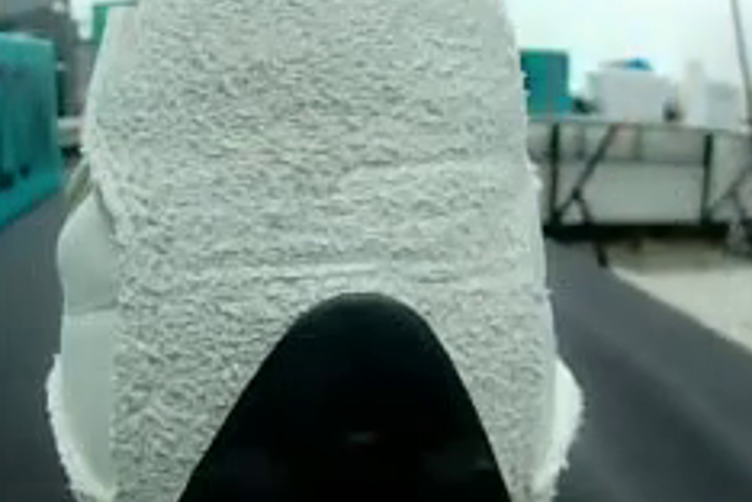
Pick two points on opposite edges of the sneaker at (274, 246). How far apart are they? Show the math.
Actual span ≈ 6.4 cm
Edges: (57, 267), (541, 222)
Apparent span = √((541 - 57)² + (267 - 222)²) = 486 px
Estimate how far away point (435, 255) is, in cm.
8.0
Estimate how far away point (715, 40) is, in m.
3.200
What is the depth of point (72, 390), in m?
0.086
